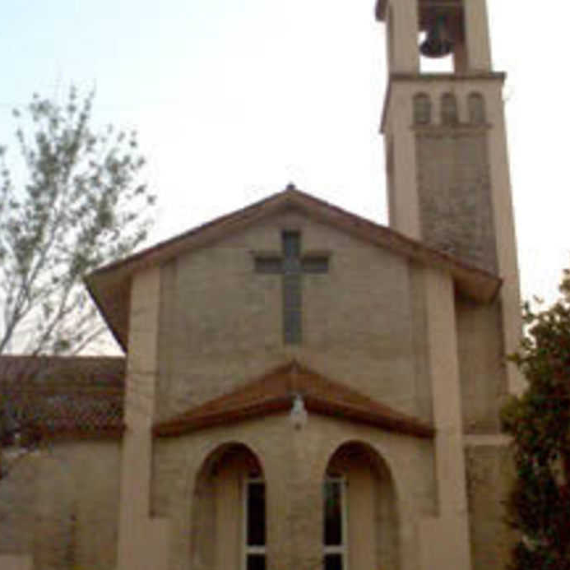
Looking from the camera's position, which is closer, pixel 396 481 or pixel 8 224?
pixel 8 224

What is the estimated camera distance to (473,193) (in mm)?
22653

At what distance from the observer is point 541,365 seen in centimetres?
1438

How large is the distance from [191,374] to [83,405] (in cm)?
222

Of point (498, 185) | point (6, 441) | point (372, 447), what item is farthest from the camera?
point (498, 185)

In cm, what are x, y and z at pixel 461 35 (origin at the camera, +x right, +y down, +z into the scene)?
(495, -700, 2653)

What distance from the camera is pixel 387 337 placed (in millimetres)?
19191

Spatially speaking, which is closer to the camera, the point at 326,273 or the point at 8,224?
the point at 8,224

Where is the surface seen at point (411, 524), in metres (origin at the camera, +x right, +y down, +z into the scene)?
(2.34, 4.42, 17.45)

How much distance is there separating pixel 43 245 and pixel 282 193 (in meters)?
7.33

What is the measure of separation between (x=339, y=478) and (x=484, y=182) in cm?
864

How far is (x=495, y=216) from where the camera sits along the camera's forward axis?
73.5 ft

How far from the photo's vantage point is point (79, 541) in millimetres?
17643

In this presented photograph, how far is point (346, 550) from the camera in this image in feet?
57.6

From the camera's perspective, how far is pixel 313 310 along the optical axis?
19.4 metres

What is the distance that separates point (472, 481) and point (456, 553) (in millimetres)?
1628

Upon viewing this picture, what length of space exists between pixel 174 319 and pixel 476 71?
35.4ft

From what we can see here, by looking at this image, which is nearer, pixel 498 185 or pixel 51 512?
pixel 51 512

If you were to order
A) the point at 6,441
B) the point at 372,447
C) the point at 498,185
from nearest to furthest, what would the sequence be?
the point at 6,441 < the point at 372,447 < the point at 498,185

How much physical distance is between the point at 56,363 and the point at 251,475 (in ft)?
18.2

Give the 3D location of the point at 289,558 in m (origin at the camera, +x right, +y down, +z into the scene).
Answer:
(0.07, 4.52, 15.62)

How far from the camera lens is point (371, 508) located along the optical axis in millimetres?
17791

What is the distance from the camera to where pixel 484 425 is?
63.5ft
